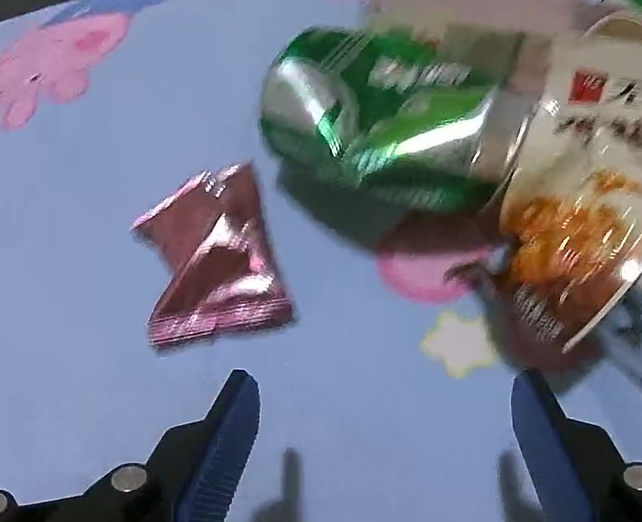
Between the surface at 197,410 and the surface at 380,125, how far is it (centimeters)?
11.6
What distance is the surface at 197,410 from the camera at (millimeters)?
163
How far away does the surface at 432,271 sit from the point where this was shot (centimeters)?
19.9
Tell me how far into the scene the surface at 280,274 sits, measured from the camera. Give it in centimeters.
19.9
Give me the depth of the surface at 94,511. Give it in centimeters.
7.0
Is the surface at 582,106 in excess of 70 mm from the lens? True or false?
true
